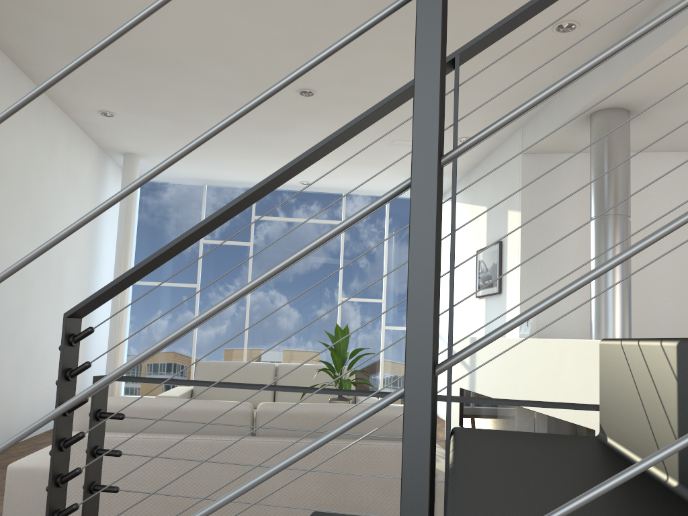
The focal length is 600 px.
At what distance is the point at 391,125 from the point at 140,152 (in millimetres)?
2433

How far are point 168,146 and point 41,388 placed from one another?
7.38 ft

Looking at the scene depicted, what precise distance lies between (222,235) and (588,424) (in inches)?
187

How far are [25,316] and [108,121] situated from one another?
1.64 m

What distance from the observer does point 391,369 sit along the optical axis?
6614mm

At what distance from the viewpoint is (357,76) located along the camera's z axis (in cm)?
367

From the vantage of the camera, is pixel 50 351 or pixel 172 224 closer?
pixel 50 351

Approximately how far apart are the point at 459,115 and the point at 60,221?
10.2ft

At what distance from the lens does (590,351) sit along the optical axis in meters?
2.65

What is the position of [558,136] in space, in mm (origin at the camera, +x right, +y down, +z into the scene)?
(1433, -918, 3975)

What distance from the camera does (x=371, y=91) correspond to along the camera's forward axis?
3877 millimetres

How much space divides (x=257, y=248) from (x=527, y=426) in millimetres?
3988

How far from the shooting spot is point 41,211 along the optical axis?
4202 mm

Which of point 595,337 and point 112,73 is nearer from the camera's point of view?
point 595,337

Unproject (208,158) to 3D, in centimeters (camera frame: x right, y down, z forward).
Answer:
(-126, -108, 556)

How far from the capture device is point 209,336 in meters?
6.46

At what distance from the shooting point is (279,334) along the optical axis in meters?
6.53

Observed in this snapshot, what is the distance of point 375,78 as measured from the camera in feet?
12.1

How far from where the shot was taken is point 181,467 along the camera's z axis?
2001 millimetres

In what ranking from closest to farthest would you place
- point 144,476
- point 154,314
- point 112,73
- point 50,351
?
point 144,476, point 112,73, point 50,351, point 154,314

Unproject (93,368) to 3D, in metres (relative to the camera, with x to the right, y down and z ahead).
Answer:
(-2.32, 0.88, 5.50)

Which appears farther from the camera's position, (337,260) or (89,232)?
(337,260)

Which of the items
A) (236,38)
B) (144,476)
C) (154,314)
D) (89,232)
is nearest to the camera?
(144,476)
